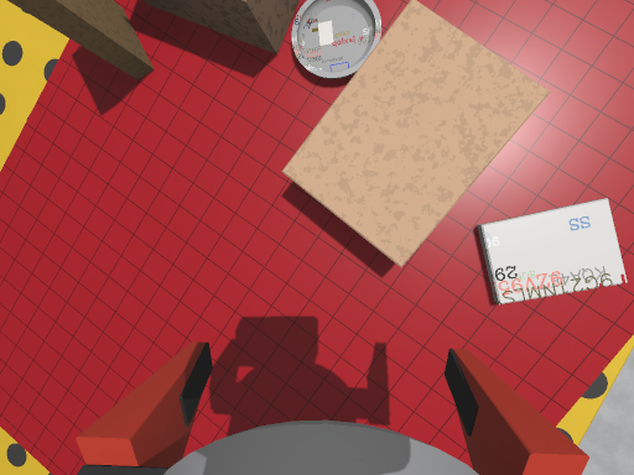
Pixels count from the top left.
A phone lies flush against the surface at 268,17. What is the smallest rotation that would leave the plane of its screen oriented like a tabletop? Around 90 degrees
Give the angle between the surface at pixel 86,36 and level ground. Around 90 degrees
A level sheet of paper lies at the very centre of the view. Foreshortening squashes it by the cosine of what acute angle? Around 10 degrees
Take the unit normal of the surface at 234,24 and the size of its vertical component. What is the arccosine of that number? Around 90 degrees
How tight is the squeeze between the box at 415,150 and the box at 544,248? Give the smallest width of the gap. Around 2 centimeters
